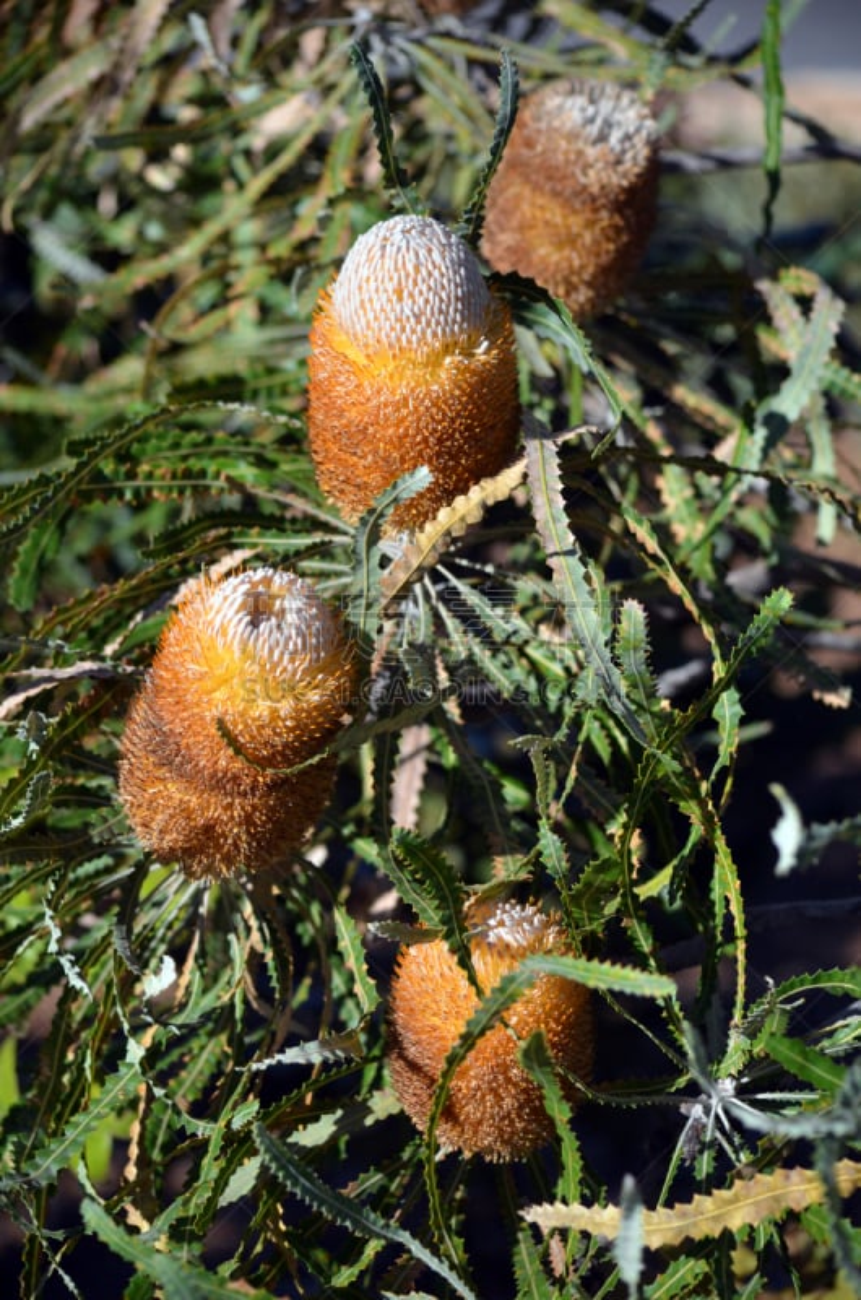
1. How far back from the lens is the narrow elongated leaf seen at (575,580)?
Around 67.0 centimetres.
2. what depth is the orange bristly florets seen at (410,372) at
Around 67.3 centimetres.
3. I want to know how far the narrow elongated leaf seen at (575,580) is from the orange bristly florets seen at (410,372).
Around 9.4 centimetres.
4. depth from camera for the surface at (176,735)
Around 66.6 centimetres.
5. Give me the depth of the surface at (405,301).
Around 66.2 centimetres.
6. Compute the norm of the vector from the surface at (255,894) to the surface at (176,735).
Around 10.4 centimetres.
